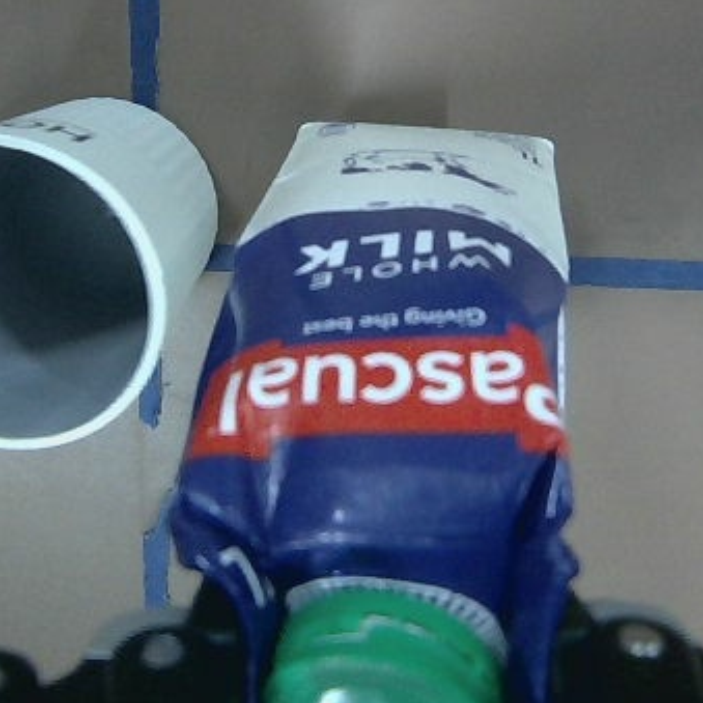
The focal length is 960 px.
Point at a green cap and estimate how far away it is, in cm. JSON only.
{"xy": [363, 648], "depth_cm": 11.7}
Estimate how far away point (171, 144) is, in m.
0.30
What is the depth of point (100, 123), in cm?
28.0
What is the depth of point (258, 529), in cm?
12.7
